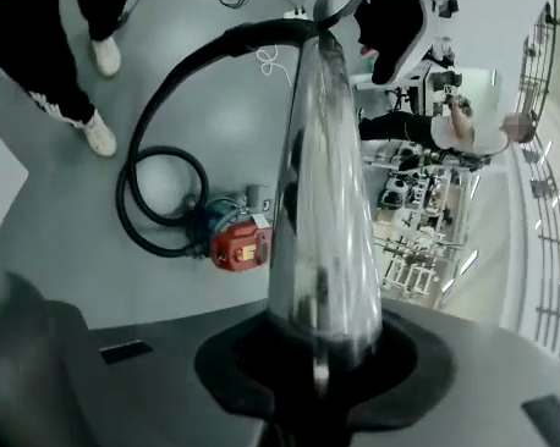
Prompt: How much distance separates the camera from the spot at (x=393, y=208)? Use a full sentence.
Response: The spot at (x=393, y=208) is at a depth of 3117 millimeters.

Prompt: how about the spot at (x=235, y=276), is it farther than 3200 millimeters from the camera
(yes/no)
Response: no

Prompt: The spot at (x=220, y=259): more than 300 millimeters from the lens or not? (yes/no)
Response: yes

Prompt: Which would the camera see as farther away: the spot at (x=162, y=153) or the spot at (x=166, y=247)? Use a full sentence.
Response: Of the spot at (x=162, y=153) and the spot at (x=166, y=247), the one with the larger depth is the spot at (x=166, y=247).

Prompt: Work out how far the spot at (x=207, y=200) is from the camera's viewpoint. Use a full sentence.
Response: The spot at (x=207, y=200) sits 1082 millimeters from the camera.

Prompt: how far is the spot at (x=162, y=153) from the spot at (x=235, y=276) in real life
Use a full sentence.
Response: The 3D distance between the spot at (x=235, y=276) and the spot at (x=162, y=153) comes to 919 millimeters.

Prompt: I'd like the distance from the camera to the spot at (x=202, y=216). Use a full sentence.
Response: The distance between the camera and the spot at (x=202, y=216) comes out to 968 millimeters.

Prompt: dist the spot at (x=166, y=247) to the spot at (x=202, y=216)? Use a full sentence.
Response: From the spot at (x=166, y=247) to the spot at (x=202, y=216) it is 275 millimeters.

